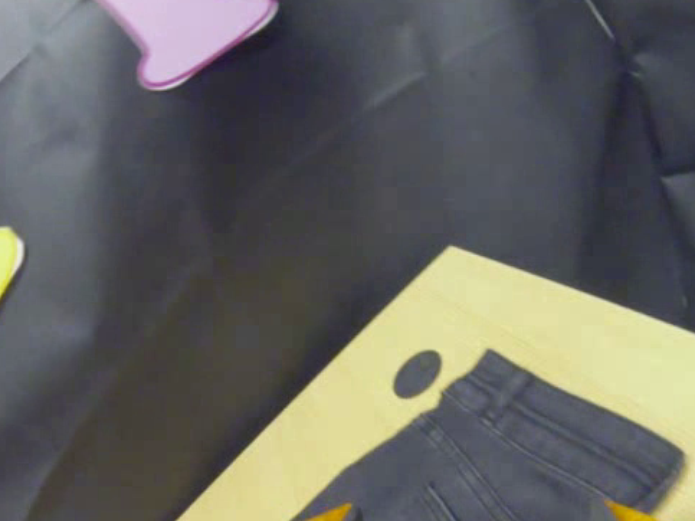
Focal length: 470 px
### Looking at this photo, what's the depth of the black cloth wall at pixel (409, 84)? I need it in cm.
54 centimetres.

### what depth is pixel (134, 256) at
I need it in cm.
44 centimetres.

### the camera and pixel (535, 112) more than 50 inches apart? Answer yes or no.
No.

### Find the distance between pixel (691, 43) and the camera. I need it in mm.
458 millimetres.

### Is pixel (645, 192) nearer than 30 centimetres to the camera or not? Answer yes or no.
No.

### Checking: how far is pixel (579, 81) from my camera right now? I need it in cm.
56 centimetres.

